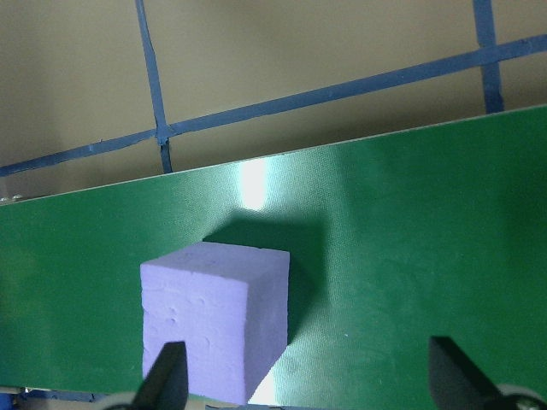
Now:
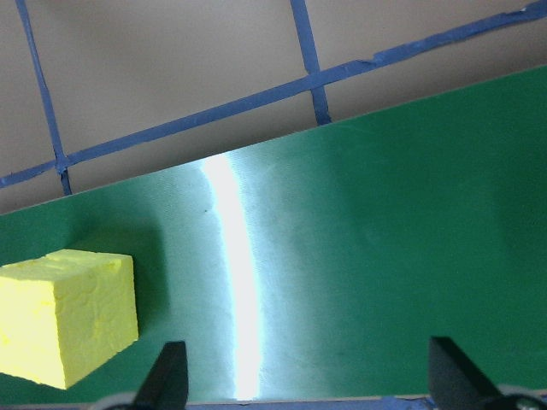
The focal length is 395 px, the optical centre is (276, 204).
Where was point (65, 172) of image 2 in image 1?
[166, 143]
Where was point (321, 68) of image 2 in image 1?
[498, 42]
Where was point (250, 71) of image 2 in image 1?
[407, 41]
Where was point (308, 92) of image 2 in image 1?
[476, 69]
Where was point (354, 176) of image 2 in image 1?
out of view
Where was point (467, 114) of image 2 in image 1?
out of view
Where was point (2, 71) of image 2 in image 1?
[99, 27]
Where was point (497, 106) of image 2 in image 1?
out of view
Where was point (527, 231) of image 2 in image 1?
out of view
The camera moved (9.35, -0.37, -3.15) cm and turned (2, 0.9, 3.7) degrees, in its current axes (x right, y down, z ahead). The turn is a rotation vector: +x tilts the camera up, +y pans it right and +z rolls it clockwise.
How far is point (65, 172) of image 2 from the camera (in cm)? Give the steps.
Same point in image 1: (166, 143)
Lens distortion: small
Without the rotation = (166, 143) rotated by (-2, -0.9, -3.7) degrees = (157, 164)
Parallax in x = 157 − 65 = 92 px
Pixels from centre = 157 − 276 = -119 px
Depth = (focal length × move right − pixels from centre × move ahead) ÷ parallax = (395 × 9.35 − (-119) × (-3.15)) ÷ 92 = (3693.25 − 374.85) ÷ 92 = 3318.4 ÷ 92 = 36.1 cm
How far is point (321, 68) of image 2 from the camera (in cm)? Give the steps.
Same point in image 1: (498, 42)
Lens distortion: small
Without the rotation = (498, 42) rotated by (-2, -0.9, -3.7) degrees = (477, 46)
Parallax in x = 477 − 321 = 156 px
Pixels from centre = 477 − 276 = 201 px
Depth = (focal length × move right − pixels from centre × move ahead) ÷ parallax = (395 × 9.35 − 201 × (-3.15)) ÷ 156 = (3693.25 − (-633.15)) ÷ 156 = 4326.4 ÷ 156 = 27.7 cm
